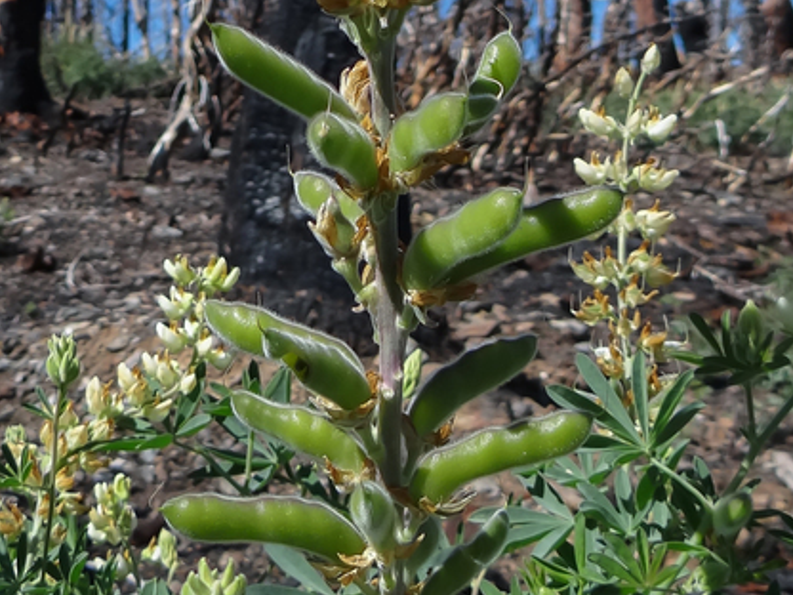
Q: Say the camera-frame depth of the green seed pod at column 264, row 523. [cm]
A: 27 cm
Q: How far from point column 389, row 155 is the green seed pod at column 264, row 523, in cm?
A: 8 cm
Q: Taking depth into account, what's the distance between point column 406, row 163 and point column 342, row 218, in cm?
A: 2 cm
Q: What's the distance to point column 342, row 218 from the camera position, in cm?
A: 27 cm
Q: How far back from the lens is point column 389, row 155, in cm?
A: 27 cm
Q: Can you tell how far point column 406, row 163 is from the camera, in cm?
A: 27 cm
